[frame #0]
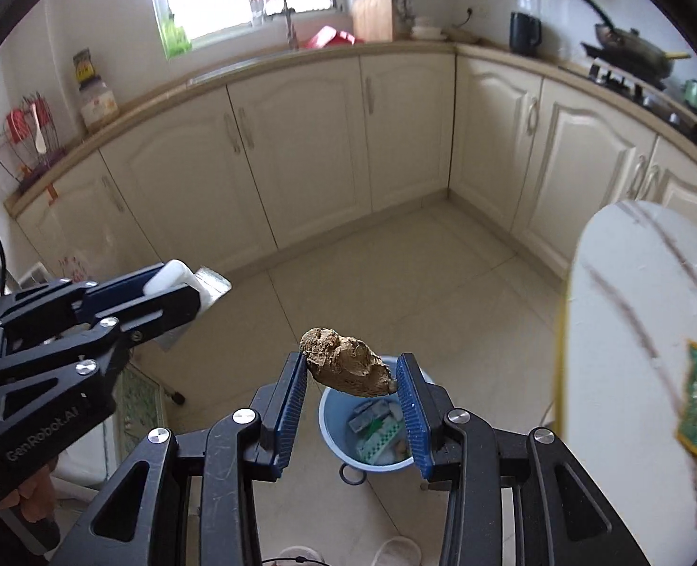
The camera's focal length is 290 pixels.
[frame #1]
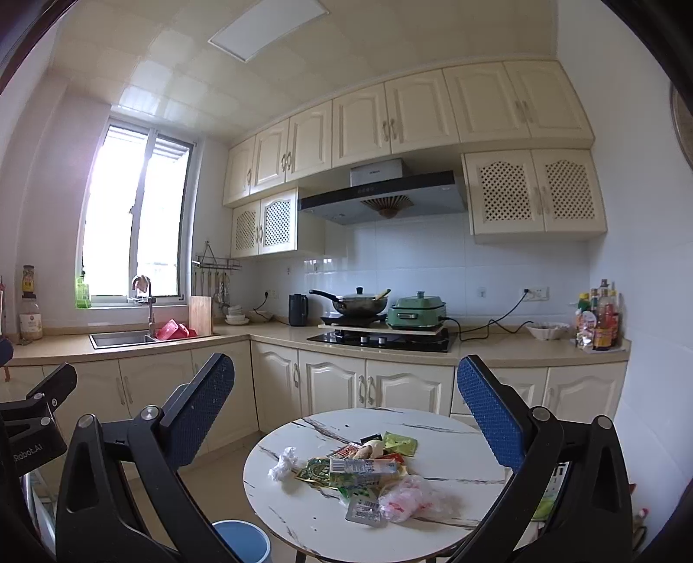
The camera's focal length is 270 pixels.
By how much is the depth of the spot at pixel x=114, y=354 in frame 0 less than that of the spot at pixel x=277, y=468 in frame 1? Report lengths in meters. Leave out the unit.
0.336

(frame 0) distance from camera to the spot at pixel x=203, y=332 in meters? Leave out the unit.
1.017

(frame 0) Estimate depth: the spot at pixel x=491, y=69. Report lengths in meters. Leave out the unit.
0.746

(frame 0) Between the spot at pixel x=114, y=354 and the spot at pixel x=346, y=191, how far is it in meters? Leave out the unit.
1.074

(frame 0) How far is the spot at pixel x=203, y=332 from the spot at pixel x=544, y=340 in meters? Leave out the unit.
1.250

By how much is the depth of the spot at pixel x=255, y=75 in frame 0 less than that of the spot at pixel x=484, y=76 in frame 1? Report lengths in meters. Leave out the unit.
0.352

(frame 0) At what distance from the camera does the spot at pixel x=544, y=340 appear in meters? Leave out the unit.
0.845

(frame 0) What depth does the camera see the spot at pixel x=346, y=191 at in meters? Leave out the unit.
1.106

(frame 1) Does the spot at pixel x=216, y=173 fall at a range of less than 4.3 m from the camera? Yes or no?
Yes

